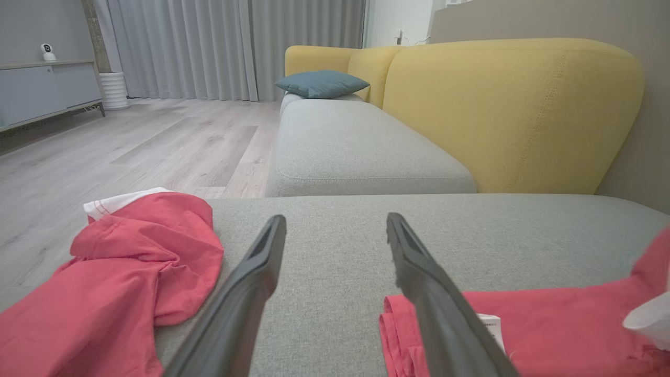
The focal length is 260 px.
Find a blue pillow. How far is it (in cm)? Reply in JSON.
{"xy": [324, 84], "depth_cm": 160.8}
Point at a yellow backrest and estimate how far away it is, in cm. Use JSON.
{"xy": [524, 103], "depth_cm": 59.1}
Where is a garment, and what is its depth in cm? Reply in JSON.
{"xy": [133, 286], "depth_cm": 20.3}
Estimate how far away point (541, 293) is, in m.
0.252
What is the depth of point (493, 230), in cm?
36.9
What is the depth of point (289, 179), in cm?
62.2
